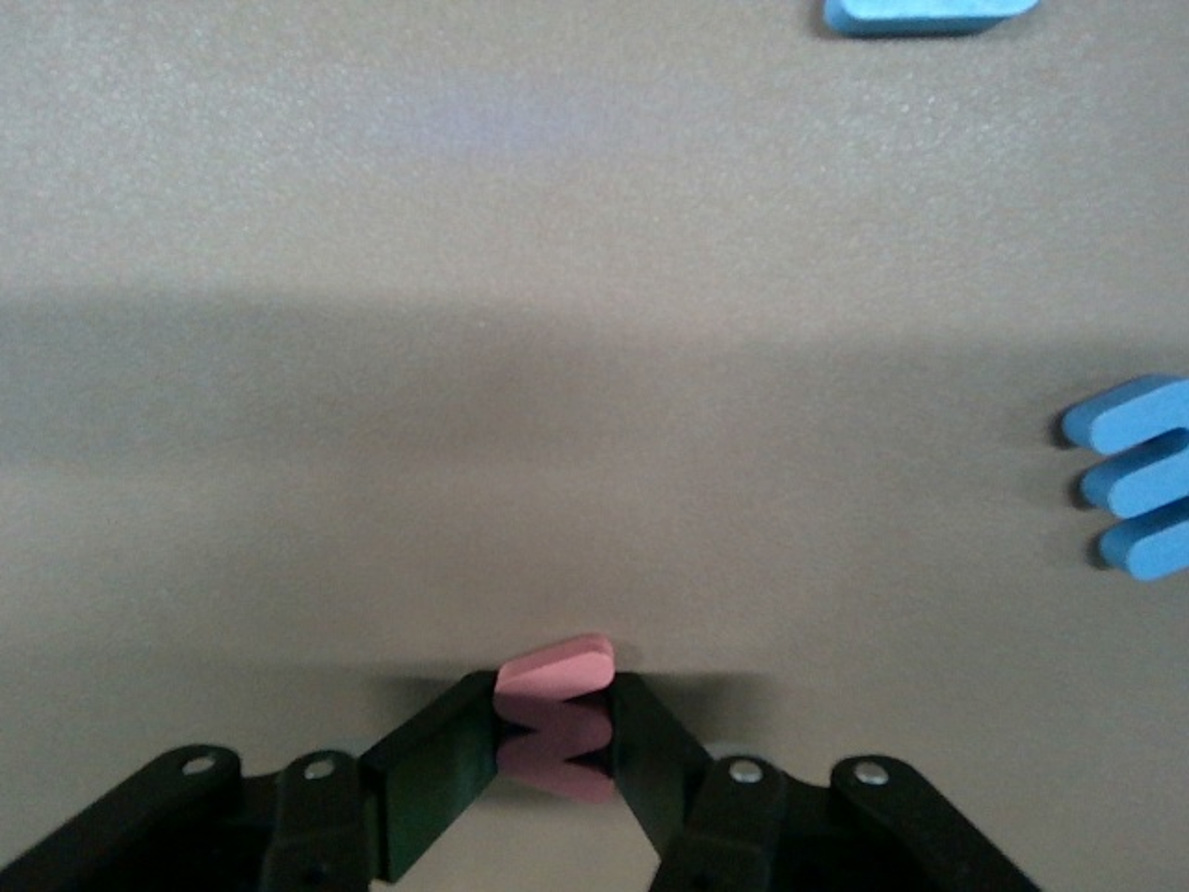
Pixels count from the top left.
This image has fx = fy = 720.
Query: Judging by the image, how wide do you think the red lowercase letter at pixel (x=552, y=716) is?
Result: 22 mm
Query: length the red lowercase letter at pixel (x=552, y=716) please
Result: 31 mm
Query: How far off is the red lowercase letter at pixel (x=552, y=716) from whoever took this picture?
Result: 141 mm
